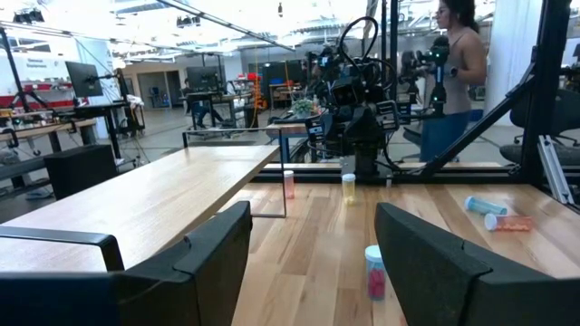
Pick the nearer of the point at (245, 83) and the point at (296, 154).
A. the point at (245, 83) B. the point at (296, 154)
B.

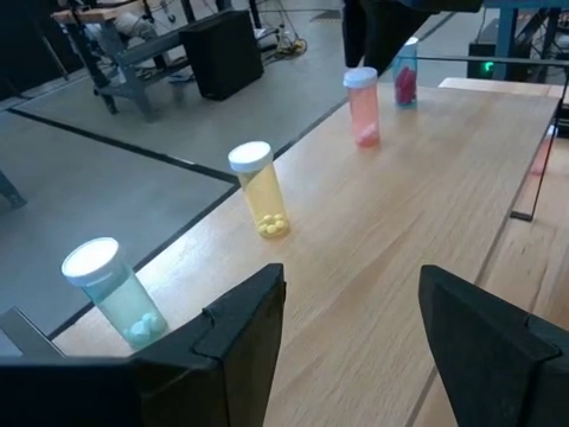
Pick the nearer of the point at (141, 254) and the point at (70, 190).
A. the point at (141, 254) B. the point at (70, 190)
A.

